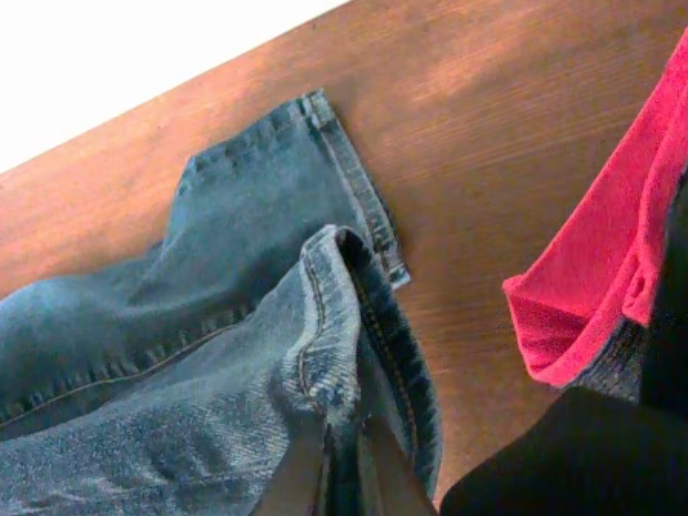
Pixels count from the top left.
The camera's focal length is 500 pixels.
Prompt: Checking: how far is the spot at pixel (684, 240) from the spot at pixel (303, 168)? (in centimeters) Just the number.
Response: 23.0

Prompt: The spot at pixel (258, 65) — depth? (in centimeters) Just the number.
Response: 36.5

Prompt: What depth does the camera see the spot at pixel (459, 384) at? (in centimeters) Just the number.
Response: 24.7

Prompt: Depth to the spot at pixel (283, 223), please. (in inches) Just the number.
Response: 11.1

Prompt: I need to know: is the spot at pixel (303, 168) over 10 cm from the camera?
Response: Yes.

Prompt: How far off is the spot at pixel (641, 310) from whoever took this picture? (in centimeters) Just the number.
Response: 18.1

